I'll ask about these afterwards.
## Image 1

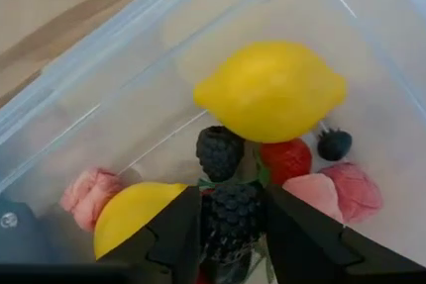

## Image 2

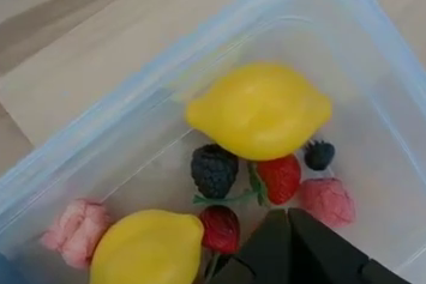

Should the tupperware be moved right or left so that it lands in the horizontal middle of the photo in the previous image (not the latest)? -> Right
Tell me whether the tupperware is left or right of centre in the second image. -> Right
